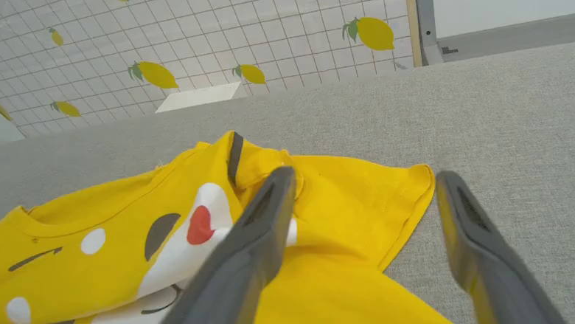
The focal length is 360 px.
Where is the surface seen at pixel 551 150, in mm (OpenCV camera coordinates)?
(179, -7, 221)

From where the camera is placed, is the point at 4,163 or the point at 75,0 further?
the point at 75,0

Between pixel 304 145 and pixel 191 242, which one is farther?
pixel 304 145

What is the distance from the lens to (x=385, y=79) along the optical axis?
1.251 ft

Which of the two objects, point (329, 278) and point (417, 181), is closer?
point (329, 278)

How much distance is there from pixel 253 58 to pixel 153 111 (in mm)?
370

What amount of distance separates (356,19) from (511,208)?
72.3cm

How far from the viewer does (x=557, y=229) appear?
180mm

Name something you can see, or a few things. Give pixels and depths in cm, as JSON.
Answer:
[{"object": "yellow cloth", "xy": [337, 199], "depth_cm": 24.2}]

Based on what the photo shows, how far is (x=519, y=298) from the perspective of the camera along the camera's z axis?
6.4 centimetres

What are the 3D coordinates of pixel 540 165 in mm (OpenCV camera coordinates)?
(165, 3, 214)

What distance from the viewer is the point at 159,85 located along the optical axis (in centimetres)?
107.0

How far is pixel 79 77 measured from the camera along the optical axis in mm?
1101

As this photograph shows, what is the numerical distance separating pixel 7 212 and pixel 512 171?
454 mm

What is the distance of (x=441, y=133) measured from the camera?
0.272 m

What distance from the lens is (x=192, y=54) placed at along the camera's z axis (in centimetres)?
98.2

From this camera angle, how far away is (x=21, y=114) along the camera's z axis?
1.243 metres

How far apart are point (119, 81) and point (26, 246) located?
879 millimetres
